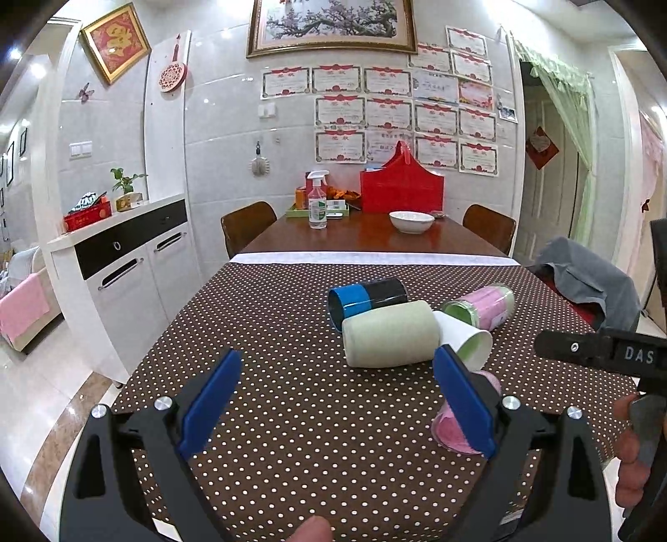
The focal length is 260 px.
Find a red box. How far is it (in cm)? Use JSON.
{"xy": [399, 187], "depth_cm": 115.7}
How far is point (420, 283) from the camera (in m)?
0.522
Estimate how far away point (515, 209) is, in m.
1.337
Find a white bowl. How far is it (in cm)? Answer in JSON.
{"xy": [406, 221], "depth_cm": 84.1}
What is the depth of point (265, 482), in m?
0.169
